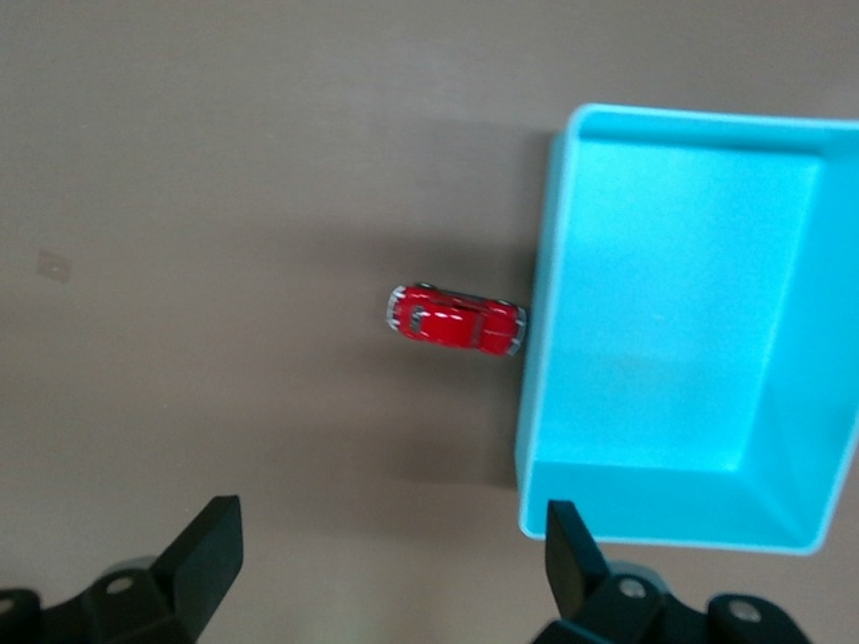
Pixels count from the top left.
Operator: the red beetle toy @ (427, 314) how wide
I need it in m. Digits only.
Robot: 0.046
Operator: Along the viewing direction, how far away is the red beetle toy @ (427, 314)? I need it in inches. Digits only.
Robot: 16.7
